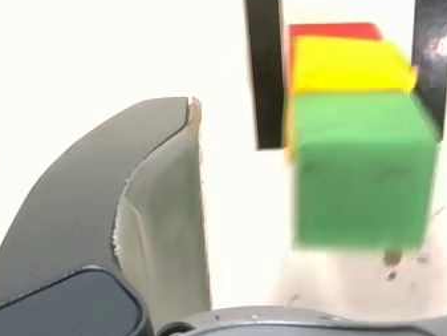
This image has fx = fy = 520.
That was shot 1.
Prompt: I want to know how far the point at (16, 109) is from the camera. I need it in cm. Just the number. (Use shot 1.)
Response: 28.9

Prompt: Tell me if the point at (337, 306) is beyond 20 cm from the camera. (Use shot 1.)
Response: Yes.

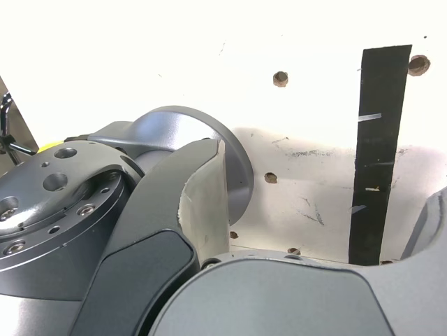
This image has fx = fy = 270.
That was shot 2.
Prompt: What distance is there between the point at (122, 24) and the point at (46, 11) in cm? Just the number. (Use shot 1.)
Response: 4.0

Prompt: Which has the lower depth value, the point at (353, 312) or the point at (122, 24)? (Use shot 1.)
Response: point at (122, 24)

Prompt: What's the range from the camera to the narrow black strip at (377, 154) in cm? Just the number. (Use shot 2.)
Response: 15.8

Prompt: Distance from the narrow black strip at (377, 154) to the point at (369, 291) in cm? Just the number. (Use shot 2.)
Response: 12.6

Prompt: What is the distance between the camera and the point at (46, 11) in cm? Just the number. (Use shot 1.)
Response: 25.9

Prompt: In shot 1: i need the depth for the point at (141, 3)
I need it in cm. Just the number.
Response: 25.3

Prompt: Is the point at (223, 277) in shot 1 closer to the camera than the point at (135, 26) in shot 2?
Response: No.

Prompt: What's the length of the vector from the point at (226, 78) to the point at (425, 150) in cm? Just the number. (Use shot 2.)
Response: 11.9

